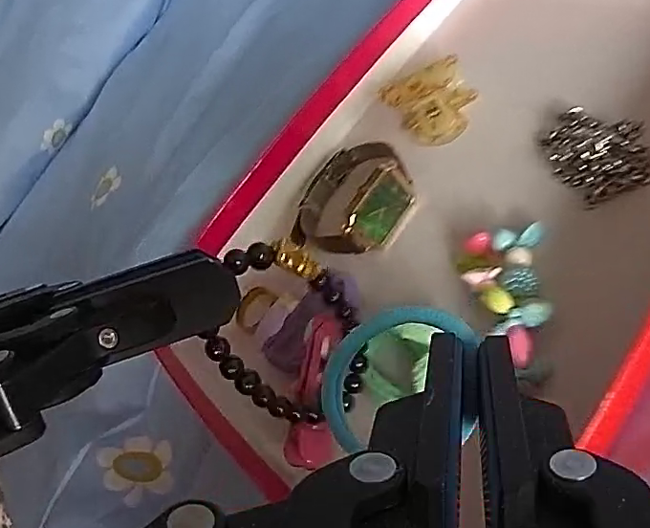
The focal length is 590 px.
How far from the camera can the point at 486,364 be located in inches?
4.34

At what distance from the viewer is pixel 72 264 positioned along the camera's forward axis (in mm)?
485

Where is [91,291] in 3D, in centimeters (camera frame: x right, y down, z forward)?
(-6.3, 0.8, 15.0)

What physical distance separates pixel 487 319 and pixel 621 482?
133mm

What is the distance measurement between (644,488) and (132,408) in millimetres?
274

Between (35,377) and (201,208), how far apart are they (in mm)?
231

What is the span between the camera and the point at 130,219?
0.45 metres

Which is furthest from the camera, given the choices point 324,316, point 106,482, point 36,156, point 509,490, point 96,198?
point 36,156

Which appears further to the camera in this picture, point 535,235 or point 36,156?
point 36,156

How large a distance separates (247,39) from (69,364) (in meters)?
0.43

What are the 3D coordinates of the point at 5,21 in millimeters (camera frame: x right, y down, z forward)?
(-469, -311, 690)

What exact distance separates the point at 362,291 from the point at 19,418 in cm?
15.9

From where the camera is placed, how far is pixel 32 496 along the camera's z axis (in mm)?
290

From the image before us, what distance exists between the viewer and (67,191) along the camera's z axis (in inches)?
23.36

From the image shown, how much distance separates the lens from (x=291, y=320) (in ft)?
0.81

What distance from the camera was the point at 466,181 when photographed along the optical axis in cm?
24.4

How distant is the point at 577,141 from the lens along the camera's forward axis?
21.5 cm

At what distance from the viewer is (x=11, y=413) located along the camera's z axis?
4.31 inches

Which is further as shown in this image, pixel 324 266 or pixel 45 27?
pixel 45 27

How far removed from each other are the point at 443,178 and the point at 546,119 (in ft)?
0.17

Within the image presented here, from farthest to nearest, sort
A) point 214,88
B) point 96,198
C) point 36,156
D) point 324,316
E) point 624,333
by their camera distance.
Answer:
point 36,156 > point 96,198 > point 214,88 > point 324,316 > point 624,333

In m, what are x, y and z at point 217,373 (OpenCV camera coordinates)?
(-0.051, 0.051, 0.270)

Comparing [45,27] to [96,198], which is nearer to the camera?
[96,198]
